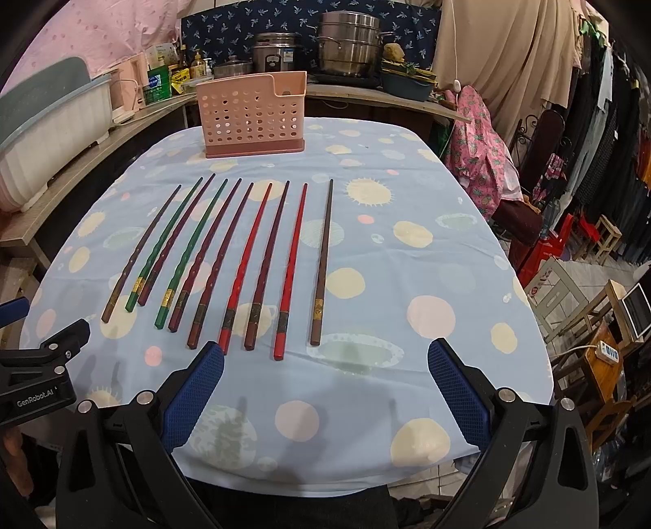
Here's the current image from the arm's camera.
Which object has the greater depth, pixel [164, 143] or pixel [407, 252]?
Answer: pixel [164, 143]
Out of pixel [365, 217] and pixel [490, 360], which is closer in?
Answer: pixel [490, 360]
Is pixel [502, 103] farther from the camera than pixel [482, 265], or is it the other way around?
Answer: pixel [502, 103]
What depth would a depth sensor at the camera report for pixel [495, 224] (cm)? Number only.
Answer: 95.1
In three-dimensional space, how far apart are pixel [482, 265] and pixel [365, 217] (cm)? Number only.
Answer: 15.2
